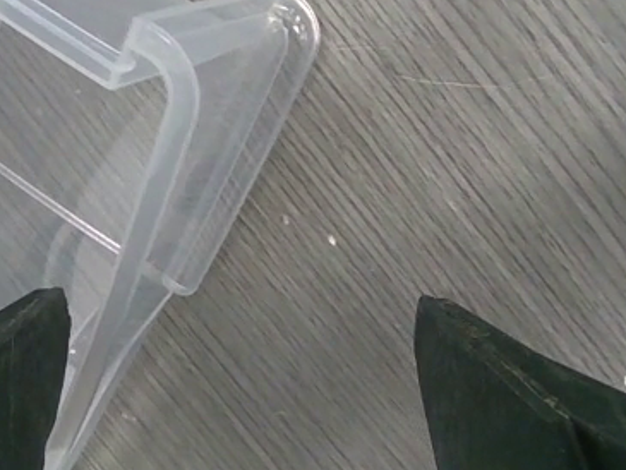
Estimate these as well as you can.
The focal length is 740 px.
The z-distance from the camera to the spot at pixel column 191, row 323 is 0.192 metres.
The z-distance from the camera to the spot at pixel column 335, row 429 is 0.189 metres.
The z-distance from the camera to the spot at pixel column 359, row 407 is 0.185 metres.
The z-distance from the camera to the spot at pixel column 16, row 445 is 0.114 metres.
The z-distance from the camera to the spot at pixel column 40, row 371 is 0.126 metres.
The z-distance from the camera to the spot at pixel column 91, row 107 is 0.178 metres.
